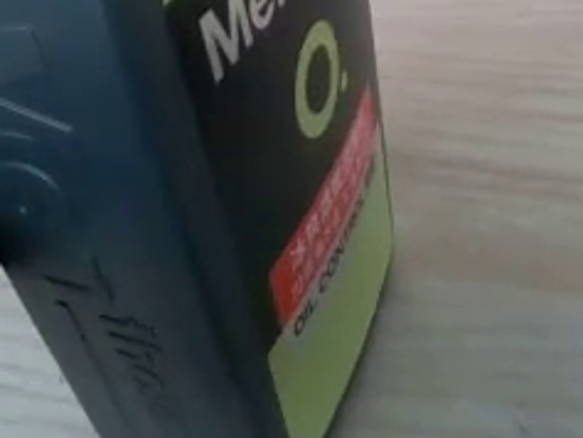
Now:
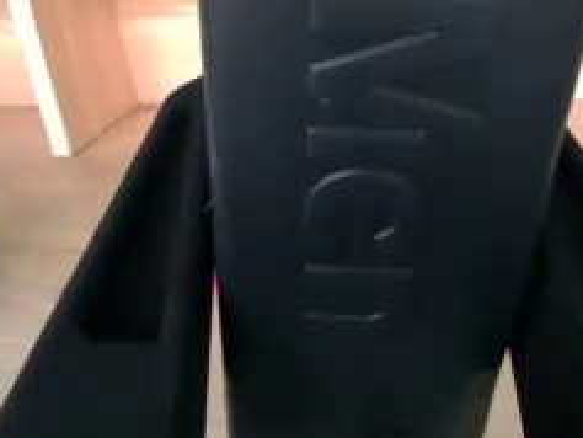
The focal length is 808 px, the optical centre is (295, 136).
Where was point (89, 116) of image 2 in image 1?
out of view
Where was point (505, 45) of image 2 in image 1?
on the gripper
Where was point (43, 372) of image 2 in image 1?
on the gripper
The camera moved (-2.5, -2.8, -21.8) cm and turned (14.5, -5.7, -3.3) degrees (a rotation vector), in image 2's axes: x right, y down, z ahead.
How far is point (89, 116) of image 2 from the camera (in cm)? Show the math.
In image 1: out of view, so can't triangulate
Depth by eye: about 67.3 cm
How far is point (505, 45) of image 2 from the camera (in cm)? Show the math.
In image 1: it moves with the camera, so can't triangulate
Depth by eye: about 7.1 cm
